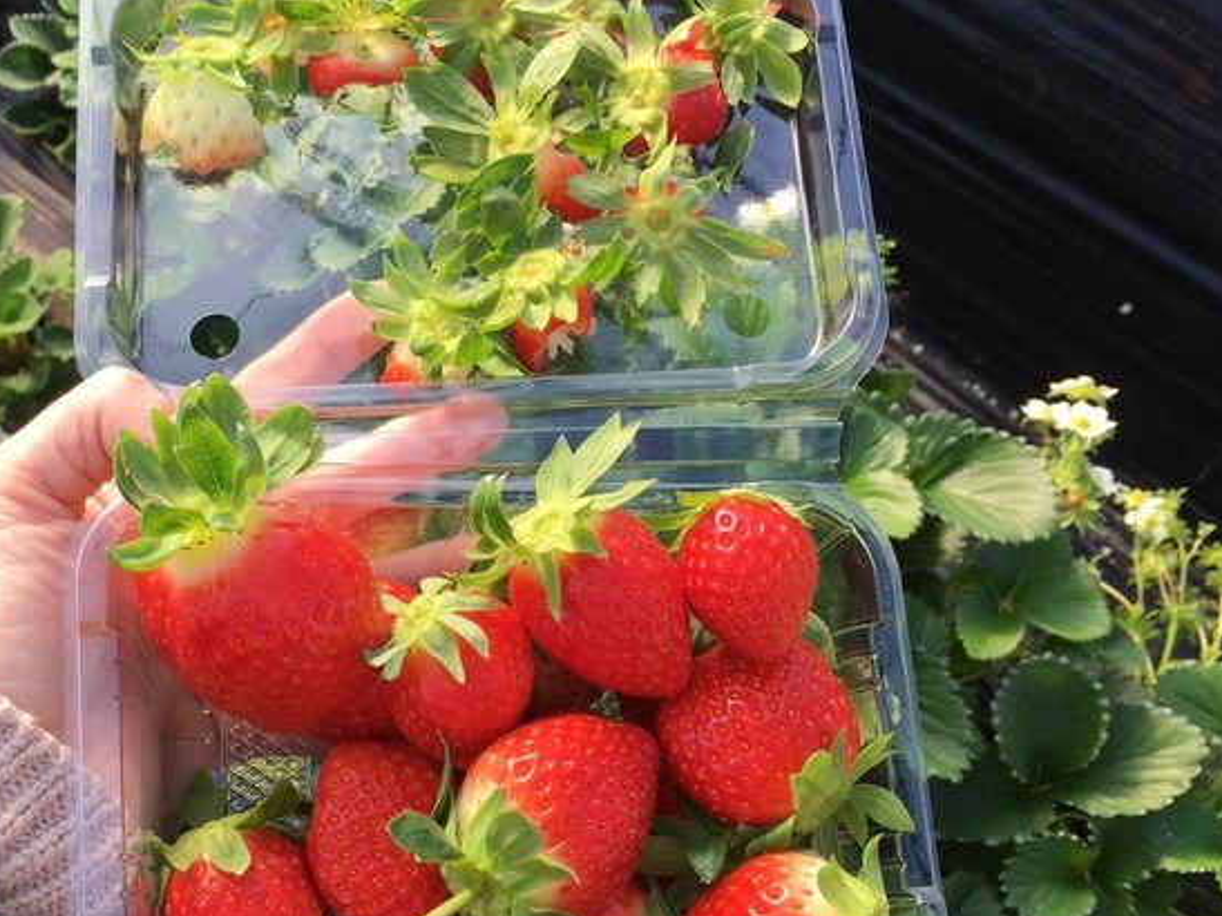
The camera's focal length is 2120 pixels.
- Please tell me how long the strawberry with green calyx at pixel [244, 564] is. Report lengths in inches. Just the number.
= 2.6
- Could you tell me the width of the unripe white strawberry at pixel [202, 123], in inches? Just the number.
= 1.2
